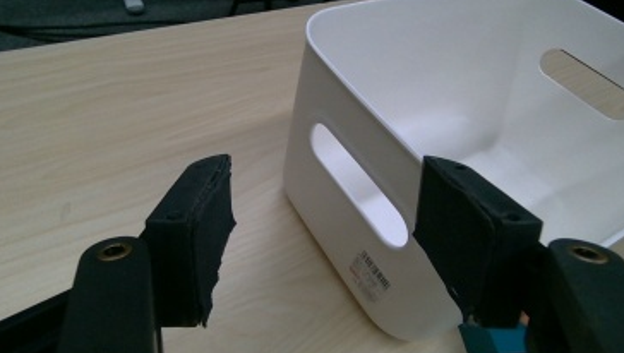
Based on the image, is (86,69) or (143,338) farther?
(86,69)

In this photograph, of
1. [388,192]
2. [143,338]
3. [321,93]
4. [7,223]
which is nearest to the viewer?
[143,338]

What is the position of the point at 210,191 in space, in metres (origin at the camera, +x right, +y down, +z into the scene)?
(-0.023, 0.003, 0.082)

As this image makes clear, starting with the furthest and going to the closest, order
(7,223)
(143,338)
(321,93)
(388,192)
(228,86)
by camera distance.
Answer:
1. (228,86)
2. (7,223)
3. (321,93)
4. (388,192)
5. (143,338)

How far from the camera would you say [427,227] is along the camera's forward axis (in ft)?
0.32

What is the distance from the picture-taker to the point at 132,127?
32.5 centimetres

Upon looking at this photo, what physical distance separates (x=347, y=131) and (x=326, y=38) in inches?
2.99

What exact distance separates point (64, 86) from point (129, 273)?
1.189 ft

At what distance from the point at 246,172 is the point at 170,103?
0.11m

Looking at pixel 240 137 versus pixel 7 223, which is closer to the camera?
pixel 7 223

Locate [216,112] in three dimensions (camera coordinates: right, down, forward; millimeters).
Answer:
(-93, -63, 357)

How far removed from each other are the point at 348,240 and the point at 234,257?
0.09 meters

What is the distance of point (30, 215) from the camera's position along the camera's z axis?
0.844ft

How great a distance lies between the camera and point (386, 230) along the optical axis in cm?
30.5

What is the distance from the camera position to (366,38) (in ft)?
0.84

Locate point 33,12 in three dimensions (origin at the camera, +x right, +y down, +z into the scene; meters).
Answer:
(-1.117, -0.657, 1.401)

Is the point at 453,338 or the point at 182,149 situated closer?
the point at 453,338

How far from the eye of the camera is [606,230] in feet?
1.04

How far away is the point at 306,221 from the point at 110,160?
17.0cm

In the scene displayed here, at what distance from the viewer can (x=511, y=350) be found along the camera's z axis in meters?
0.24

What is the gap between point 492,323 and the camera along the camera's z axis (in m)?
0.08

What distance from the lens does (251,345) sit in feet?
0.77
